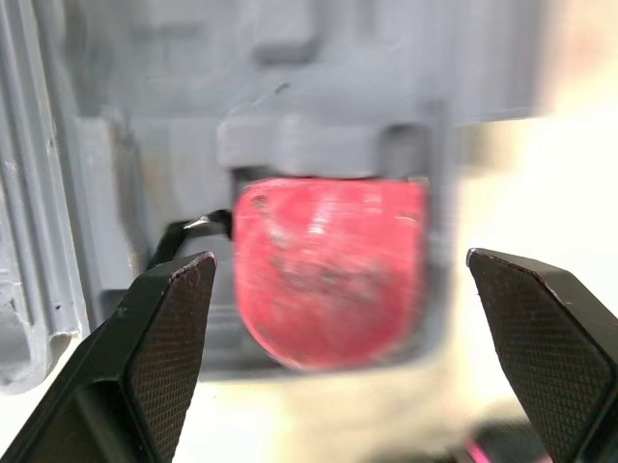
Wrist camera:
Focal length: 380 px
(1) The tape measure at x=328, y=271 less wide than 110 millimeters?
Solution: Yes
